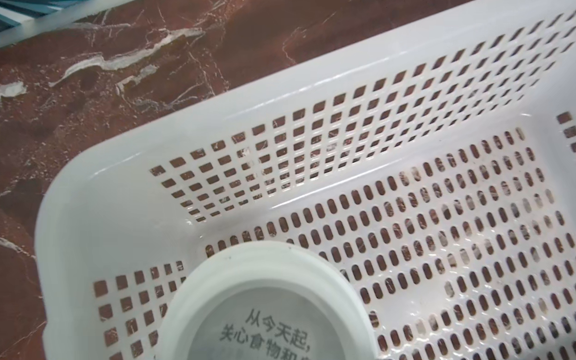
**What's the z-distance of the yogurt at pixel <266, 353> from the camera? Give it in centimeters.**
About 8.4 centimeters.

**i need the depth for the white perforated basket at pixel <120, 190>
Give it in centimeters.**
Roughly 13.5 centimeters from the viewpoint.

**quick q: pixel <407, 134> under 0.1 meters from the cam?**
No.

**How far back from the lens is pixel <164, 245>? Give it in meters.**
I'd say 0.185 meters.

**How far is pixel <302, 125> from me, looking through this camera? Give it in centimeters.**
Depth: 16.7 centimeters.

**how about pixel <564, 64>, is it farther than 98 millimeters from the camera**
Yes.

